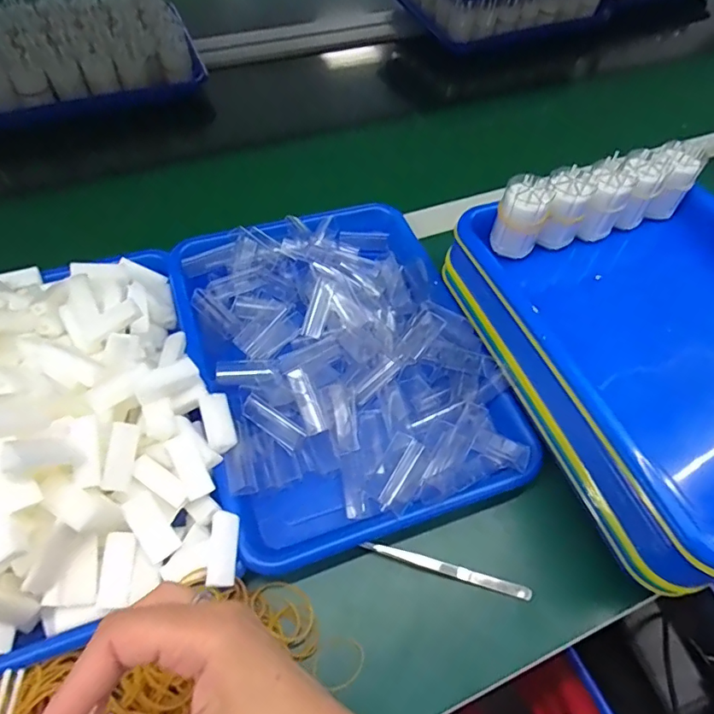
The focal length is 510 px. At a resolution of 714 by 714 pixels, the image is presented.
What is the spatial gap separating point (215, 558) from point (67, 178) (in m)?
0.651

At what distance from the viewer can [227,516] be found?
1.148 feet

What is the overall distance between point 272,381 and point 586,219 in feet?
1.013

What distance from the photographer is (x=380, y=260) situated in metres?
0.517

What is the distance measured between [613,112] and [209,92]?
70.3cm

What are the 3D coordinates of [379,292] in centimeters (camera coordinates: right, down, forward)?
(2.2, -6.2, 49.1)

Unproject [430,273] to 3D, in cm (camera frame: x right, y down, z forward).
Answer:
(7.2, -8.3, 50.6)

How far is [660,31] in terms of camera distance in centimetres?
109.8

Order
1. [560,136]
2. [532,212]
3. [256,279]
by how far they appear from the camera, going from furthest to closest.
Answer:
[560,136]
[256,279]
[532,212]

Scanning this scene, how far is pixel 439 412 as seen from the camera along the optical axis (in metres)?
0.431

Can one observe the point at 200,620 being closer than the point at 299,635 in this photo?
Yes

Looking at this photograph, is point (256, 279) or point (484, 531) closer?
point (484, 531)

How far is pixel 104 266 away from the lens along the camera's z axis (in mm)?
457

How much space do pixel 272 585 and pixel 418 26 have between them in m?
0.919

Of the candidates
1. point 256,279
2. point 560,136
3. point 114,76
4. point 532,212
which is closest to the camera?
point 532,212

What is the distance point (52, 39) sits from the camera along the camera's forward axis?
26.78 inches

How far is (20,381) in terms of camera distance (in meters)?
0.336

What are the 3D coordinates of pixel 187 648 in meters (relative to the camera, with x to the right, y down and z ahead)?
(-0.067, 0.116, 0.203)

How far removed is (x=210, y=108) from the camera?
76.6cm

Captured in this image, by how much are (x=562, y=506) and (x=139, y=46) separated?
734mm

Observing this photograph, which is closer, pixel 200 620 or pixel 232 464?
pixel 200 620

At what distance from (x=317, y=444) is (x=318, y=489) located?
1.37 inches

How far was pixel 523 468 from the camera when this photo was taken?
0.389 m
